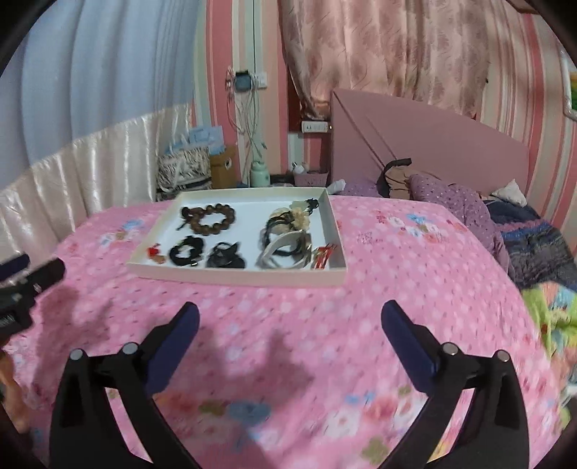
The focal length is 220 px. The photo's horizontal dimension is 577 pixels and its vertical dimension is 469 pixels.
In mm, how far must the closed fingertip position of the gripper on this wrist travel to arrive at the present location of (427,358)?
85

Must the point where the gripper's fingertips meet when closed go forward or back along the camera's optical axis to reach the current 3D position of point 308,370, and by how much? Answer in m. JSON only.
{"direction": "forward", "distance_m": 0.073}

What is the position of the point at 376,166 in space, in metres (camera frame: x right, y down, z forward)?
(0.493, -0.398, 1.134)

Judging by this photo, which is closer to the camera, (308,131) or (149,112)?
(149,112)

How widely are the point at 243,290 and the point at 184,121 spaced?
3.987 feet

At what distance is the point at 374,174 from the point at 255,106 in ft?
2.53

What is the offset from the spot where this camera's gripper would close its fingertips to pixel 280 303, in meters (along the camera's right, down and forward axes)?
(-0.012, 0.048, 0.147)

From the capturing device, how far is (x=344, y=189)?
110.1 centimetres

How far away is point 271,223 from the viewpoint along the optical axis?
363mm

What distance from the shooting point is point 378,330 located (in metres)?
0.23

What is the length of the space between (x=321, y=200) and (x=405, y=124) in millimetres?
998

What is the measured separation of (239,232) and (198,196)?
0.17 m

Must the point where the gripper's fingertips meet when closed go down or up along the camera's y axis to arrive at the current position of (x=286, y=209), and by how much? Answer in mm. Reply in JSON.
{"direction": "up", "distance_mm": 90}

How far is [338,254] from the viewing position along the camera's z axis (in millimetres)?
313

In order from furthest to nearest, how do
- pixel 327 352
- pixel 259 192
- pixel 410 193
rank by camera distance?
pixel 410 193 → pixel 259 192 → pixel 327 352

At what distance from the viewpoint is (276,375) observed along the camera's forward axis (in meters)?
0.20

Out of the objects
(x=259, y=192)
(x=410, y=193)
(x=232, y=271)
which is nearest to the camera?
(x=232, y=271)

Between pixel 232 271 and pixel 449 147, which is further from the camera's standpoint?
pixel 449 147

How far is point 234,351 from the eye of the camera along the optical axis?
220 millimetres

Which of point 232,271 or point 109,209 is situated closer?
point 232,271

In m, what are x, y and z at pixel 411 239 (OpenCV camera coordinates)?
(0.221, 0.003, 0.358)

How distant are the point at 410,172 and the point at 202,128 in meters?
1.19

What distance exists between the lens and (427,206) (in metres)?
0.48

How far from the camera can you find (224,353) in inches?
8.53

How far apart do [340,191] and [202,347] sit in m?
1.02

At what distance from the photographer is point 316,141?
1.20 metres

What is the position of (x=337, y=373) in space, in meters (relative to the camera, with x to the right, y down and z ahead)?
(0.051, 0.142, 0.197)
